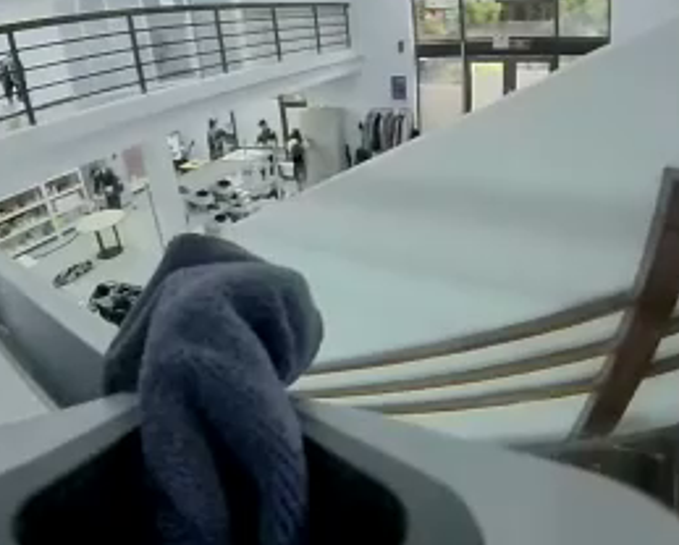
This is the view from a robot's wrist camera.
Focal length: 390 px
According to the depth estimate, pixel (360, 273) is 2.0 m from the camera.
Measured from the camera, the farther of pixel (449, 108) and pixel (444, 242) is pixel (449, 108).
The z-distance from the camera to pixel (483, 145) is 1.4 m.
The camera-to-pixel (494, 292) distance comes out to 1.7 m.
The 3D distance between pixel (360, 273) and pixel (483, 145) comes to 0.8 m.
